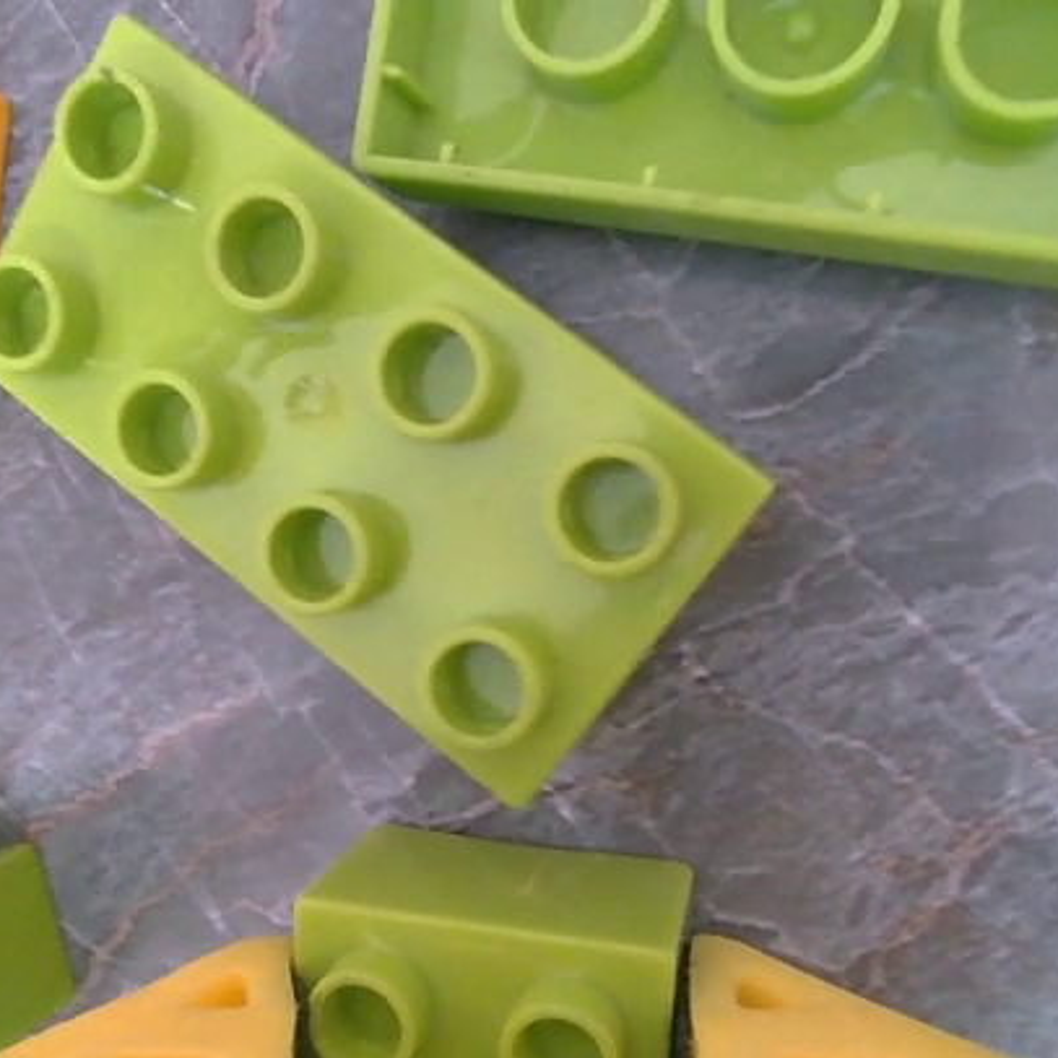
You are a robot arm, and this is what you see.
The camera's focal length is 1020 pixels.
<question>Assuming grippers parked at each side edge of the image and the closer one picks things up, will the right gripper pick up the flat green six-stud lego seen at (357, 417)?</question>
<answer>no</answer>
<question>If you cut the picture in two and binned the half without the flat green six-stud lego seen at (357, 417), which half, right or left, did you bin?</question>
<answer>right</answer>
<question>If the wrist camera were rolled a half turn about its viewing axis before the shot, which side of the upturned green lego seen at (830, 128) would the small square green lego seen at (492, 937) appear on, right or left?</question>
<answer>right</answer>
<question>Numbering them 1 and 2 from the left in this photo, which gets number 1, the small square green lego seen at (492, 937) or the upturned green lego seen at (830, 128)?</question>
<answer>the small square green lego</answer>
